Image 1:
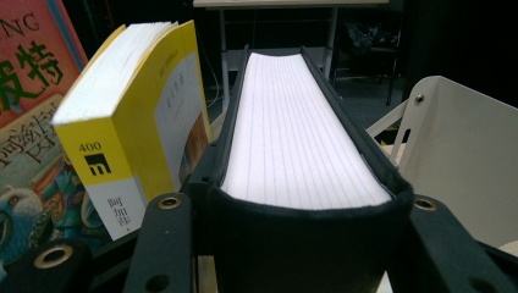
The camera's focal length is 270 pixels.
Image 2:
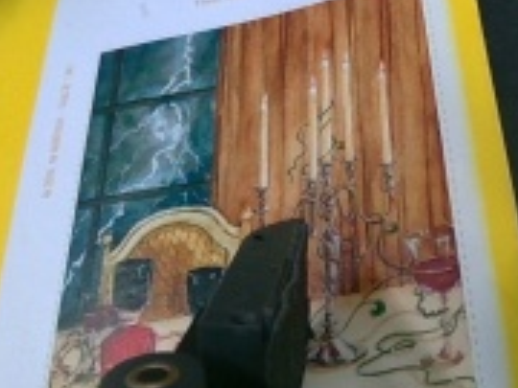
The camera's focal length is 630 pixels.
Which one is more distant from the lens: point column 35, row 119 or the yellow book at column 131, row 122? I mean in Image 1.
Between the yellow book at column 131, row 122 and point column 35, row 119, the one that lies farther from the camera is point column 35, row 119.
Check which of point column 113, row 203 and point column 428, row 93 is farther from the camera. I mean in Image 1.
From the camera's viewpoint, the farther of point column 113, row 203 and point column 428, row 93 is point column 428, row 93.
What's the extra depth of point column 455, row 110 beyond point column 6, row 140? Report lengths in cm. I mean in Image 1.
The depth gap between point column 6, row 140 and the farther point column 455, row 110 is 9.9 cm.
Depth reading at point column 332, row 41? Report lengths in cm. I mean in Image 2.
The depth of point column 332, row 41 is 13.4 cm.
